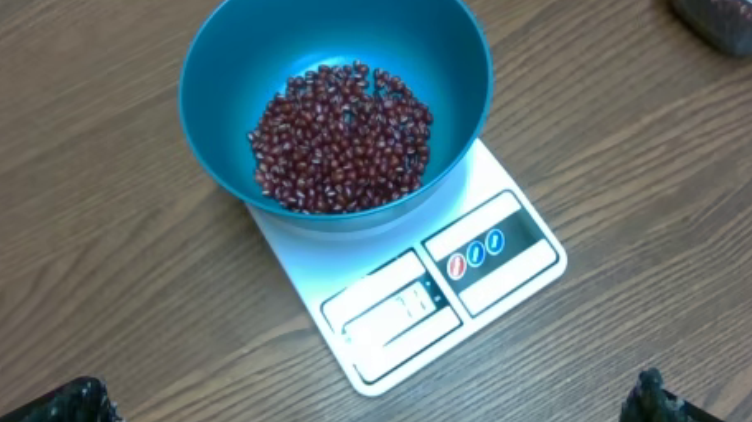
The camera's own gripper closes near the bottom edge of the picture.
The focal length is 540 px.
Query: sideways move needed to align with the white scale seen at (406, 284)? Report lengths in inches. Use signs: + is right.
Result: +0.8
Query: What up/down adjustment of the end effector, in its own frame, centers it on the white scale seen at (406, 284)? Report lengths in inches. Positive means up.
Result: -4.2
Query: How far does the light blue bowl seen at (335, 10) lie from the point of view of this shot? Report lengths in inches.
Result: 13.4
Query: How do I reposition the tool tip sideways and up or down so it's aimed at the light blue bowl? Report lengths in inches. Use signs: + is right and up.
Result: -0.9, +1.7
